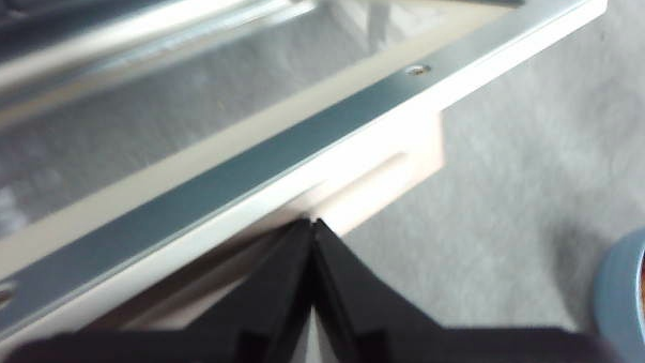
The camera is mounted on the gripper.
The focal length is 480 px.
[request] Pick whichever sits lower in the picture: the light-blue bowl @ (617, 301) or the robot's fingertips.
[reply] the light-blue bowl @ (617, 301)
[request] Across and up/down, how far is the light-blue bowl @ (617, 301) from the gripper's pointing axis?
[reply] 20.4 cm right, 14.7 cm down
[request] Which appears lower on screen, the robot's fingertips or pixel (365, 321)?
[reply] pixel (365, 321)
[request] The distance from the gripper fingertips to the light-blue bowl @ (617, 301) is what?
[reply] 29.9 cm
